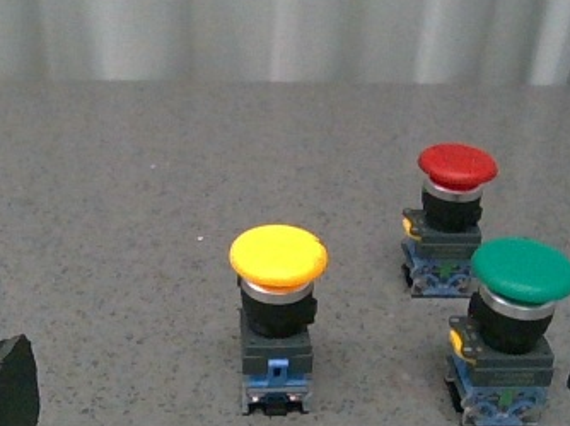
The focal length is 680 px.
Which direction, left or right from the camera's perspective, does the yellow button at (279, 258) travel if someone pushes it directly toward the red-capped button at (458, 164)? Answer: right
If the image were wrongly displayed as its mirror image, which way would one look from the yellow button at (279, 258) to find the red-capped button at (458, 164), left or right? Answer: left
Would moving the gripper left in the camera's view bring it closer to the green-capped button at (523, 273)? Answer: no
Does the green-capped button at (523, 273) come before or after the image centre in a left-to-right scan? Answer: after
